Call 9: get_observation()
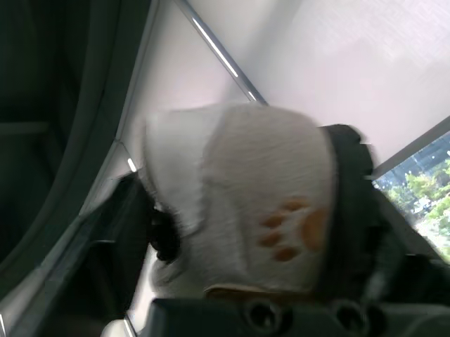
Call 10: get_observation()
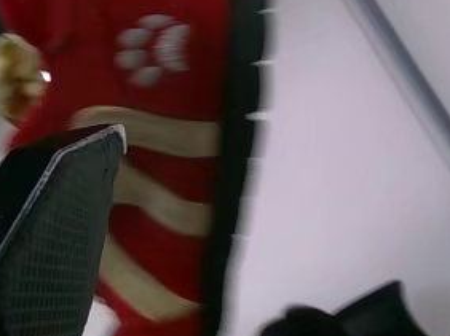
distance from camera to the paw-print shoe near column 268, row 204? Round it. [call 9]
7 cm.

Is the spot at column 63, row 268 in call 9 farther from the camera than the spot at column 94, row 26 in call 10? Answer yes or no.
No.

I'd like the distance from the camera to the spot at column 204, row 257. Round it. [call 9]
7 cm.

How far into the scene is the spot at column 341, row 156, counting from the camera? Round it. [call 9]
8 cm.

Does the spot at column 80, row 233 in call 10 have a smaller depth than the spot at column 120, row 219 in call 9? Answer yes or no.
No.

